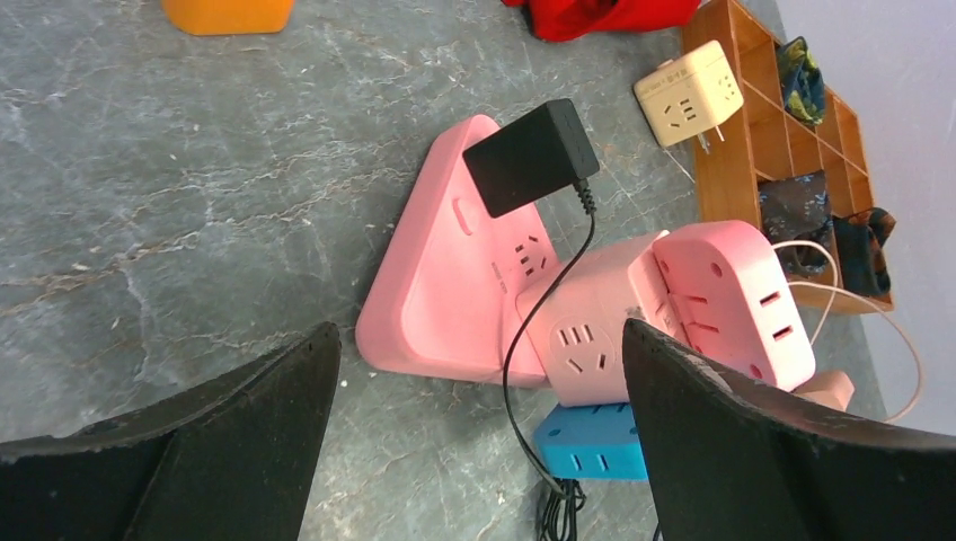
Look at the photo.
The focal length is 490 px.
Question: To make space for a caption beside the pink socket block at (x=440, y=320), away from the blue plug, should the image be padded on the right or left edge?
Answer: Left.

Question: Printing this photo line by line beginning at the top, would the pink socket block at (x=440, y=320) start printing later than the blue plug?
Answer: No.

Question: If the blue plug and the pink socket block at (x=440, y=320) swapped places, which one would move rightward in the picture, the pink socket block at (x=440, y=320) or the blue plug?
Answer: The pink socket block.

